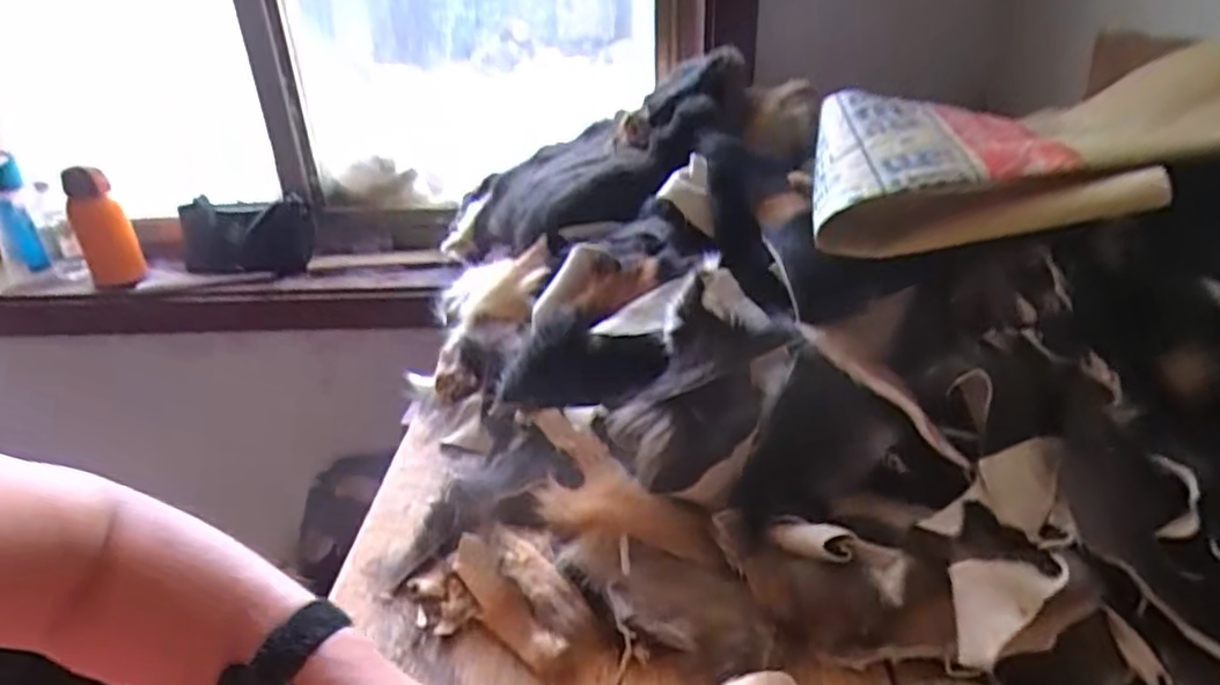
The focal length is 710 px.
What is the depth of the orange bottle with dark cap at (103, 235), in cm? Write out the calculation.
Edge pixels: (77, 166), (126, 287)
Actual span ≈ 21.1 cm
Apparent span = √((126 - 77)² + (287 - 166)²) = 131 px
Depth = focal length · actual span / apparent span = 710 · 21.1 / 131 = 114.4 cm
